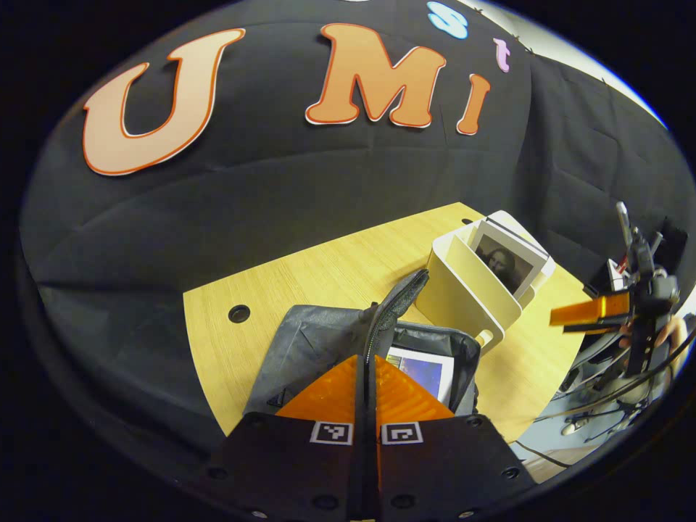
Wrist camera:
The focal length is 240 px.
A string stretched from the grey fabric schoolbag seen at <304, 348> to the spot at <380, 103> would measure 0.632 m.
The depth of the spot at <424, 308> exceeds that of the grey fabric schoolbag seen at <304, 348> by 0.107 m.
Relative to the camera, the light wooden table seen at <304, 283> sits at a depth of 0.584 m.
The scene depth at the spot at <508, 161> is 0.940 m.
